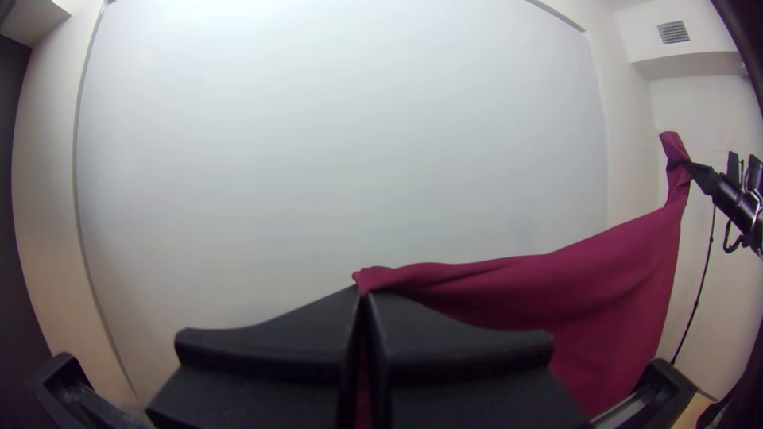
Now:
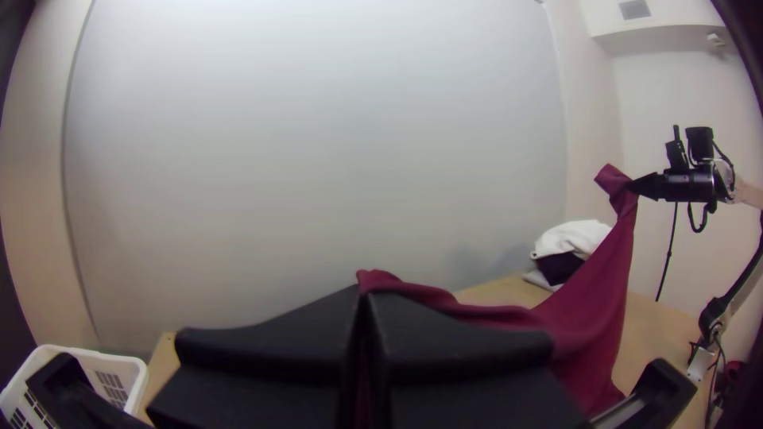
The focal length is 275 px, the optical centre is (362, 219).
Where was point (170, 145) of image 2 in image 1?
[199, 248]
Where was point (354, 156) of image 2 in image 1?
[400, 257]
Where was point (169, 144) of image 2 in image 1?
[198, 246]
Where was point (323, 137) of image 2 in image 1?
[366, 240]
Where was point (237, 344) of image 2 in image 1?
on the gripper
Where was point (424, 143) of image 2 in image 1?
[472, 232]
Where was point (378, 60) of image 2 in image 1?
[426, 141]
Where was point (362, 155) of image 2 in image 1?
[409, 254]
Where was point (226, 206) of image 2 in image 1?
[268, 311]
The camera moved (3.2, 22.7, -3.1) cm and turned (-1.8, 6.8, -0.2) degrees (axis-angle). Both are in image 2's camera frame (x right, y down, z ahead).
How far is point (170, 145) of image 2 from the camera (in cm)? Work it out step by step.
In image 1: (199, 248)
Lens distortion: too large to triangulate
Estimated depth ≈ 53.1 cm
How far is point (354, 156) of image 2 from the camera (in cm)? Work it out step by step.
In image 1: (400, 257)
Lens distortion: small
Without the rotation = (400, 257) rotated by (1.8, -6.8, 0.2) degrees = (367, 248)
Shift in y = 248 − 156 = 92 px
Pixels from centre = 248 − 219 = 29 px
Depth = (focal length × move down − pixels from centre × move ahead) ÷ shift = (275 × 22.7 − 29 × (-3.1)) ÷ 92 = (6242.5 − (-89.9)) ÷ 92 = 6332.4 ÷ 92 = 68.8 cm
